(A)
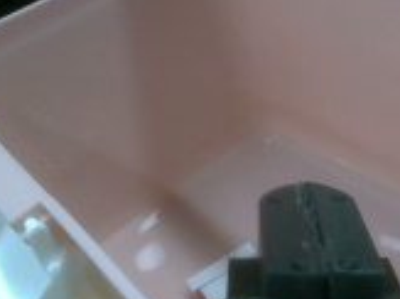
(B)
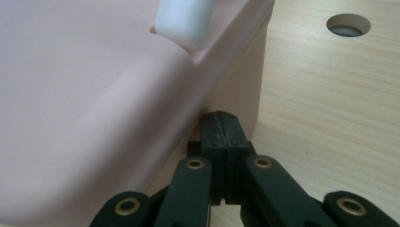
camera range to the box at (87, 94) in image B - 7.4cm
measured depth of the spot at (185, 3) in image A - 28.4cm
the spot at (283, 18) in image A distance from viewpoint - 28.3cm
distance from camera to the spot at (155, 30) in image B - 8.6cm
